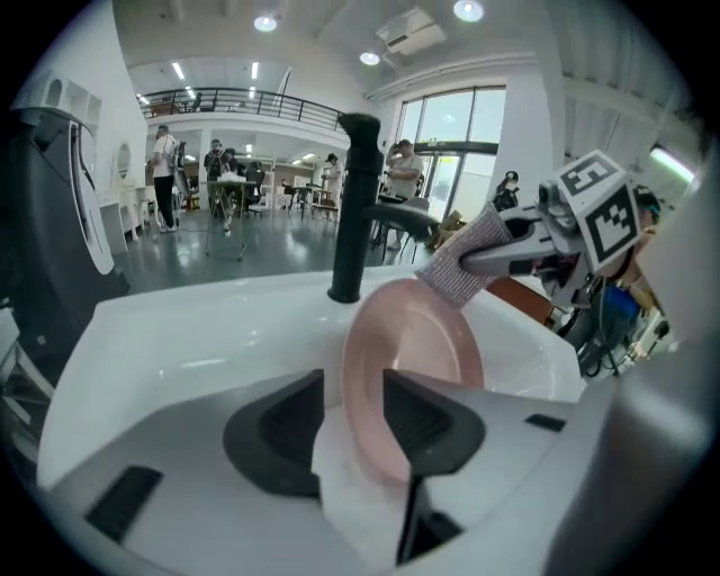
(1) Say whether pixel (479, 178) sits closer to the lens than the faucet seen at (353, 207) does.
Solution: nope
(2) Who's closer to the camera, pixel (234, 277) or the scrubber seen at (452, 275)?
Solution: It looks like the scrubber seen at (452, 275) is nearer.
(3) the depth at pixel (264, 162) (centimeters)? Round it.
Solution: Maybe 409 centimeters.
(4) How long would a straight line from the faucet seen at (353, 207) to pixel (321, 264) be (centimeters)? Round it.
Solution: They're about 148 centimeters apart.
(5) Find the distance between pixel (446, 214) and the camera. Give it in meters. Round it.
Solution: I'd estimate 3.83 meters.
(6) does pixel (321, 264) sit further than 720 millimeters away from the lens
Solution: yep
